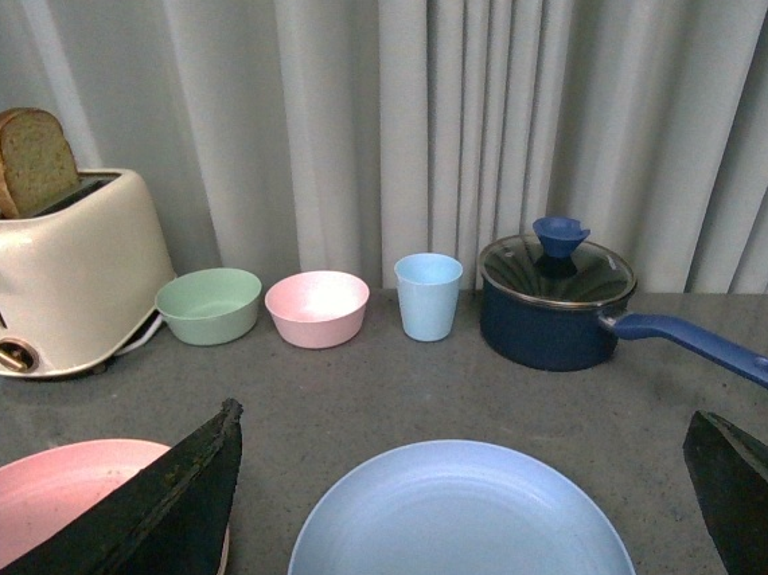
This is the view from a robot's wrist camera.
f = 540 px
Would at least one of these be false in the camera view: 'the long handle is right of the gripper', 'the gripper is left of the long handle'?

no

Pulling the long handle toward the side edge of the photo it's farthest from: left or right?

left

